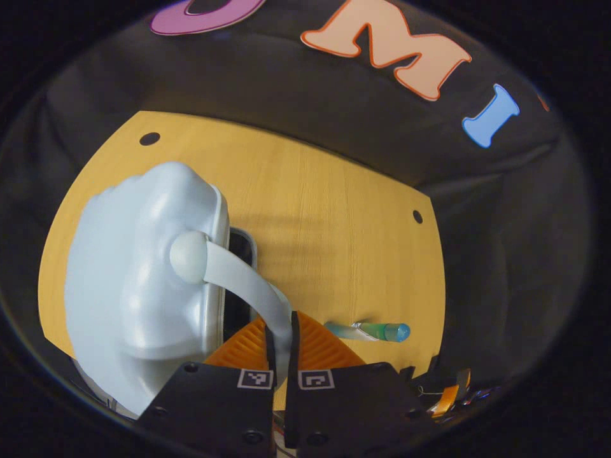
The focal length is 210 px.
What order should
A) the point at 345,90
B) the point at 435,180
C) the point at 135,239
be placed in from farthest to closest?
the point at 435,180 → the point at 345,90 → the point at 135,239

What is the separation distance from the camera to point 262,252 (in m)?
0.367

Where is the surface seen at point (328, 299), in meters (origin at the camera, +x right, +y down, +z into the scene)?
(0.049, 0.160, 0.383)

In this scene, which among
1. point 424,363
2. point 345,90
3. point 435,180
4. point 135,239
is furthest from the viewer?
point 435,180

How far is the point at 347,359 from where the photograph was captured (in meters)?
0.081

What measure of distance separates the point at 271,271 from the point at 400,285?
34.3 cm

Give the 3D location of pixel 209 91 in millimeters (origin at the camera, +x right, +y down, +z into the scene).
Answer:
(-215, -374, 337)

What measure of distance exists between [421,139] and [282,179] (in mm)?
413

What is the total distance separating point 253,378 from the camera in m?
0.058

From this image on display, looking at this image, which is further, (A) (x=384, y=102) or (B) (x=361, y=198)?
(B) (x=361, y=198)

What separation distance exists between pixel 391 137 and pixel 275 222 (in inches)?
15.94

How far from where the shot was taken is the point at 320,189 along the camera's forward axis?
0.485 m

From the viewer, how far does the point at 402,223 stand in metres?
0.574

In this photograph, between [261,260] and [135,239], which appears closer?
[135,239]

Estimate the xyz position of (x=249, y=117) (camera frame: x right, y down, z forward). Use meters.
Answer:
(-0.136, -0.329, 0.438)

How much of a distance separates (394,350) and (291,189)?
52.7 centimetres

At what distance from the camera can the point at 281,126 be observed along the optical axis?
47.2 centimetres

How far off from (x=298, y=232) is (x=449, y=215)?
0.812 metres

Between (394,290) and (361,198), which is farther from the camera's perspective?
(361,198)

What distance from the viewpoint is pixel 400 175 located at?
0.620 meters

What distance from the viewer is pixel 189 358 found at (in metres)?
0.090

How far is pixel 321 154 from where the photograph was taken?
542 millimetres
